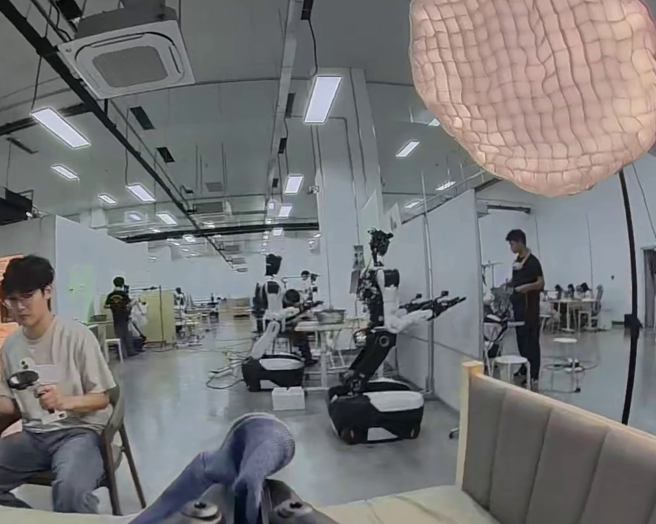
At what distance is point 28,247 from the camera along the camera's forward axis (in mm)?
5476

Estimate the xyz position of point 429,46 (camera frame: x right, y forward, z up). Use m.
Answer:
(0.354, 1.077, 0.709)

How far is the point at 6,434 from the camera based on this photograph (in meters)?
1.000

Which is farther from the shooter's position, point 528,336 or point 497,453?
point 528,336

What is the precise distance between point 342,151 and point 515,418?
593.2 centimetres

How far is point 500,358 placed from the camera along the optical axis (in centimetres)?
294.6

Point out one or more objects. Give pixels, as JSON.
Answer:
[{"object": "grey padded headboard", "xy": [629, 506]}]

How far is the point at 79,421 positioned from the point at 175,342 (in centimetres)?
526.2

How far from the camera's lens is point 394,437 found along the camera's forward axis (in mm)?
2409

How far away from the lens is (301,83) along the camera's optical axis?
608.2 cm

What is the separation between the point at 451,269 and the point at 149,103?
574.0 cm

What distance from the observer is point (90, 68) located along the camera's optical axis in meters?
2.551

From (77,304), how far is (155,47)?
18.129ft

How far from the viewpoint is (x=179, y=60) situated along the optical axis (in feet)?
9.353

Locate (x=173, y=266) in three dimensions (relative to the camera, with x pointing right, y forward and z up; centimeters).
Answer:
(-299.4, 674.9, -3.7)

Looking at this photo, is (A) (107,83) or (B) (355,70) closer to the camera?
(A) (107,83)

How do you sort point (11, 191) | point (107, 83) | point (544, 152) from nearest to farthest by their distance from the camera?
point (544, 152) → point (107, 83) → point (11, 191)

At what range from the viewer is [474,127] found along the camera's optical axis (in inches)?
44.33
